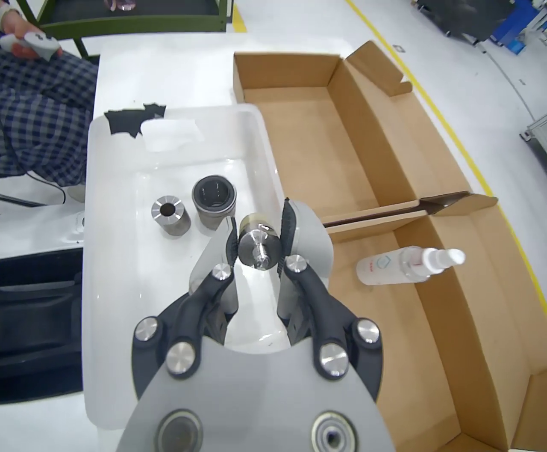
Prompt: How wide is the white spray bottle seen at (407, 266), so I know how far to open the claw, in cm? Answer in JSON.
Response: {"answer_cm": 4.0}

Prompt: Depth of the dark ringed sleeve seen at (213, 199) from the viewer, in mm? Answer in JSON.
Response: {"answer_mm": 269}

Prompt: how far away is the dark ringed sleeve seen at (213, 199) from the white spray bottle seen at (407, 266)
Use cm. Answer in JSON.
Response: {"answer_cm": 24.2}

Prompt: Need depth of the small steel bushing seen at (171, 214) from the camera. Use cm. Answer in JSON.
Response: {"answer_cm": 25.7}

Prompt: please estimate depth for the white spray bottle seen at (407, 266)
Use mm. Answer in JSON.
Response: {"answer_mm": 214}

